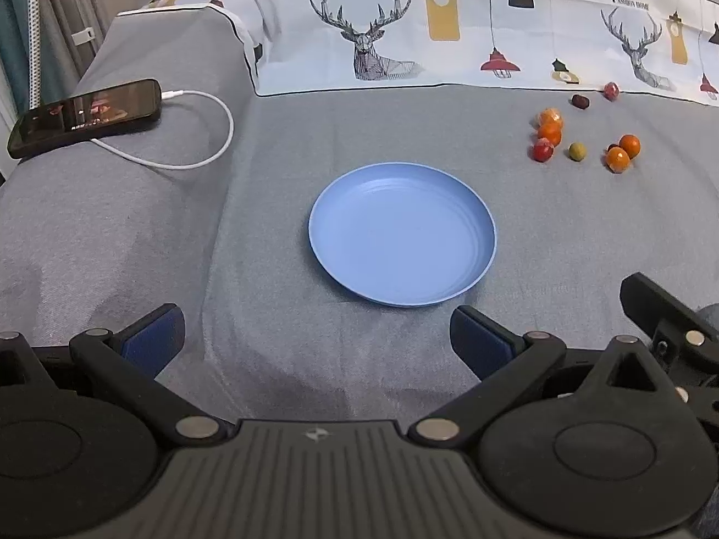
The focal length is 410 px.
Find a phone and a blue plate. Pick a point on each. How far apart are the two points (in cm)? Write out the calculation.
Phone: at (128, 106), depth ~ 35.5 cm
Blue plate: at (407, 235), depth ~ 43.6 cm
Difference in the image plane ~ 30.6 cm
Depth difference = 43.6 - 35.5 = 8.1 cm
Straight-line distance = sqrt(difference in the image plane**2 + depth difference**2) = sqrt(30.6**2 + 8.1**2) = 31.7 cm
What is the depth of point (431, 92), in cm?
64.4
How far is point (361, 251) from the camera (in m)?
0.426
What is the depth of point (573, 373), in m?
0.080
